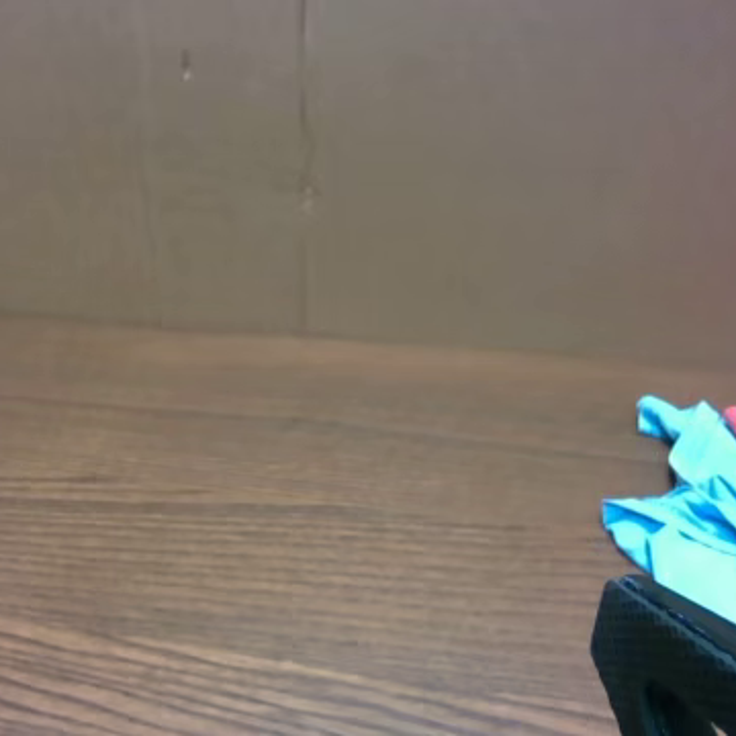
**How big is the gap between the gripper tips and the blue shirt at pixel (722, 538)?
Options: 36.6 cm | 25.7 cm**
36.6 cm

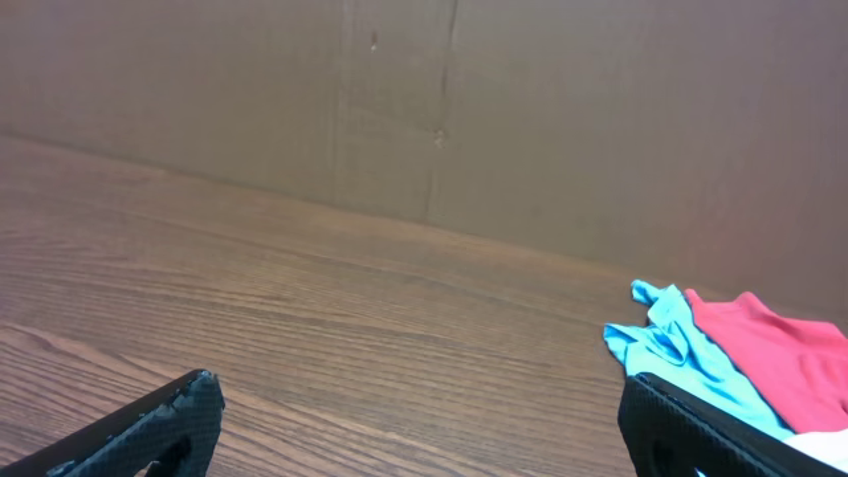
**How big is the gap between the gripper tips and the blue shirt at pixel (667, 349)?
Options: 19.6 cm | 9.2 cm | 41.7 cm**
41.7 cm

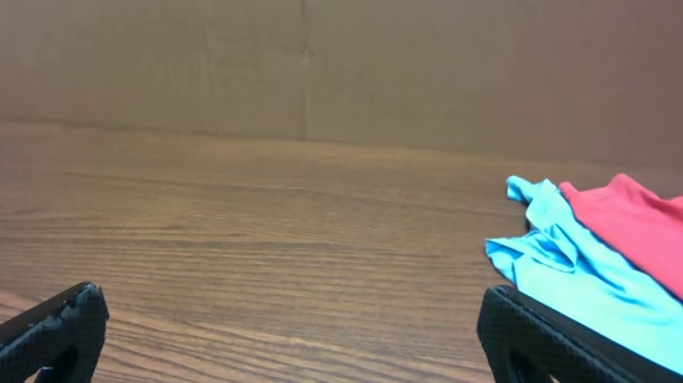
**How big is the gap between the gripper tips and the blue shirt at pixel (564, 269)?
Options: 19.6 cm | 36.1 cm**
36.1 cm

